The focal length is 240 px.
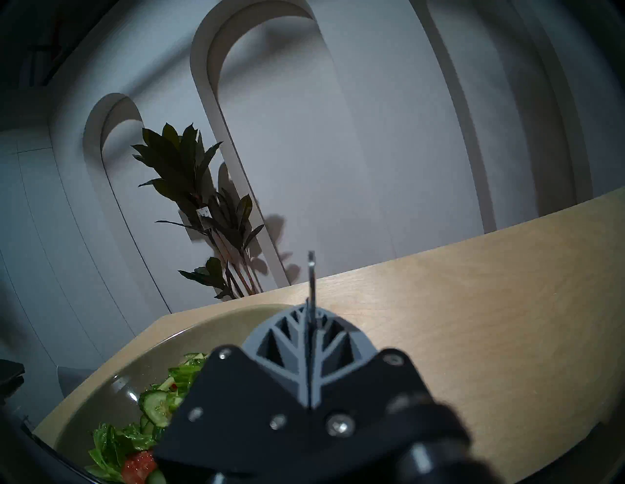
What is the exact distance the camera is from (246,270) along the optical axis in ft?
5.082

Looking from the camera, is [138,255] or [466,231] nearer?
[466,231]

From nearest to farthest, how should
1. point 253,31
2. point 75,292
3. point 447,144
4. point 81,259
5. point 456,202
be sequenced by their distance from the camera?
point 447,144 < point 456,202 < point 253,31 < point 75,292 < point 81,259

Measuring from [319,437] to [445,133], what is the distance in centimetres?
141.9

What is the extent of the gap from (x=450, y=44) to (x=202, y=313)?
179.6 centimetres

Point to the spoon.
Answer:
(311, 270)

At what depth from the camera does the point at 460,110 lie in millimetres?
1231

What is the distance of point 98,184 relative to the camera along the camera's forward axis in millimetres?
1792

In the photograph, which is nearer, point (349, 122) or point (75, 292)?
point (349, 122)

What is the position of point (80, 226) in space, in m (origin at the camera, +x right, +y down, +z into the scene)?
(-2.152, -0.149, 1.891)

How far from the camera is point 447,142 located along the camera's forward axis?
1.141 m

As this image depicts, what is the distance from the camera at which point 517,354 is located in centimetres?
16.2

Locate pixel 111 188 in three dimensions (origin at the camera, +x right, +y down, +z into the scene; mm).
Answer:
(-1782, -488, 1910)

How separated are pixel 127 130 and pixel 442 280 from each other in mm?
2390

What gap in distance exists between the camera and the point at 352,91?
1.170 meters

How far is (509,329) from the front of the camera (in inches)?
7.46

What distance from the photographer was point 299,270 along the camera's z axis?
1.754 meters

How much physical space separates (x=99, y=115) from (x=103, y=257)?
125.8 cm
